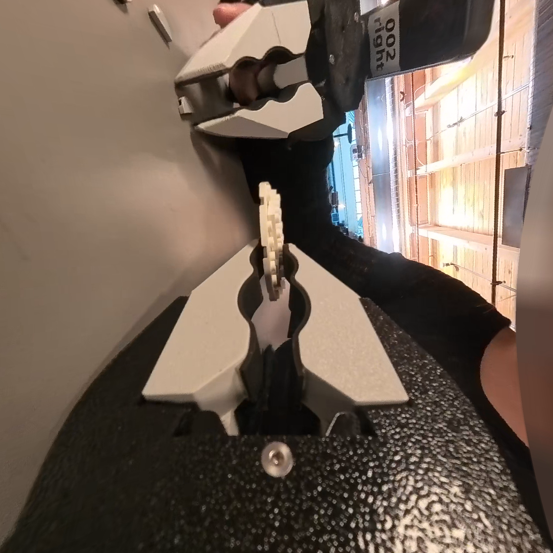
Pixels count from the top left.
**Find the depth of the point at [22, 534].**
The depth of the point at [22, 534] is 4.4 centimetres.

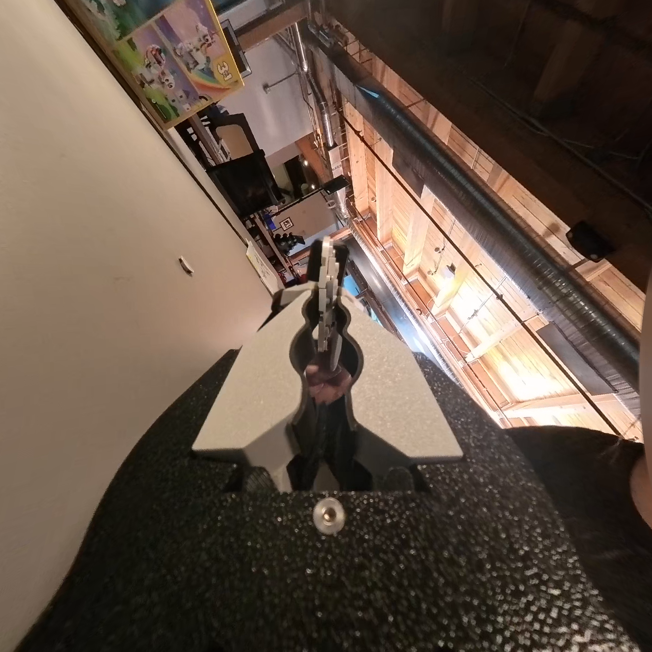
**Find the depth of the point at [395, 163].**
The depth of the point at [395, 163] is 358.6 centimetres.

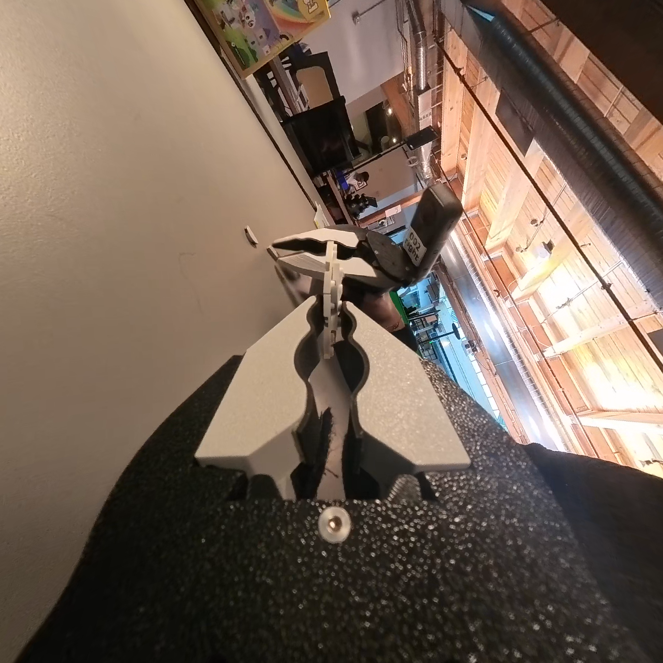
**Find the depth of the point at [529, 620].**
The depth of the point at [529, 620] is 4.0 centimetres.

